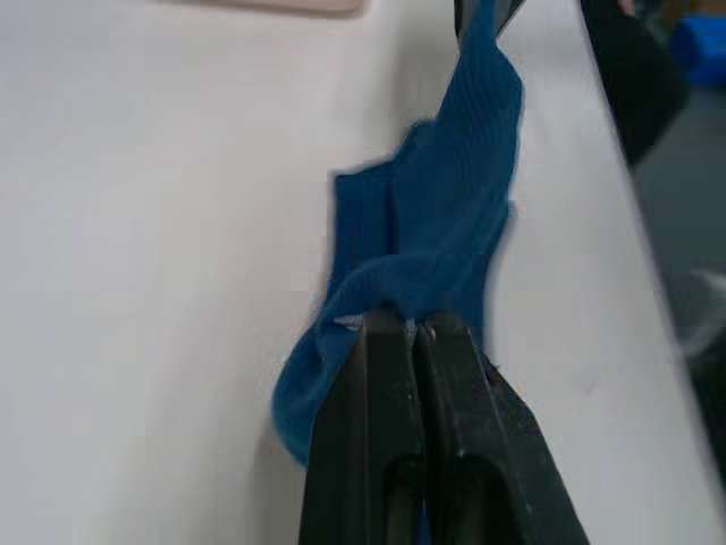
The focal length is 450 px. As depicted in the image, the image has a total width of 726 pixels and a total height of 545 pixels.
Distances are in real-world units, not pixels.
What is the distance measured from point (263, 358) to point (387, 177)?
0.353 feet

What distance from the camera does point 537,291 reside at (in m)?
0.212

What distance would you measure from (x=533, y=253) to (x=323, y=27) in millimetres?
271

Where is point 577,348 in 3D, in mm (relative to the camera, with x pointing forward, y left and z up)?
(194, -96, -33)

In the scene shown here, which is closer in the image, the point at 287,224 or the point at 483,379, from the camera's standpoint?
the point at 483,379

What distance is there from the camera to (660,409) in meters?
0.179

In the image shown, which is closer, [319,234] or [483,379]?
[483,379]

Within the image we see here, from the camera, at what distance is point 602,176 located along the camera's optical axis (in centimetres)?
26.9

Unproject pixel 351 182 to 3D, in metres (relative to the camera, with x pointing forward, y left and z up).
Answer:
(0.237, 0.004, 0.047)

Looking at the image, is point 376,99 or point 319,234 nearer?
point 319,234

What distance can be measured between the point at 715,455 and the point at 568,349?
0.064 metres

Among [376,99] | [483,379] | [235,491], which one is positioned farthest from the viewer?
[376,99]

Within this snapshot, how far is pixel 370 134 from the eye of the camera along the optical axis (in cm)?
28.2

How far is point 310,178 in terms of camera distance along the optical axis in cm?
25.4

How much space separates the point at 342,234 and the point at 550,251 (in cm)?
10.8

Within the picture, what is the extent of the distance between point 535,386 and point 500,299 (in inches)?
1.72

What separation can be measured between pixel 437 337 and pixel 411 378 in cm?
1.1

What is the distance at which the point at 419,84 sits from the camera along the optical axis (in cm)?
32.4

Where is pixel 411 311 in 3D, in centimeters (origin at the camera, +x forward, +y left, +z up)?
(8.8, -1.0, -0.8)

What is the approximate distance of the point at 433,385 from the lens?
0.219ft

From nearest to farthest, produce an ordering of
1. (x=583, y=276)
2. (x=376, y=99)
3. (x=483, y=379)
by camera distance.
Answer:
(x=483, y=379), (x=583, y=276), (x=376, y=99)

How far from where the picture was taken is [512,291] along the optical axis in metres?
0.212

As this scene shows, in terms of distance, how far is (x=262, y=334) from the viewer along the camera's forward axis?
19.1 cm
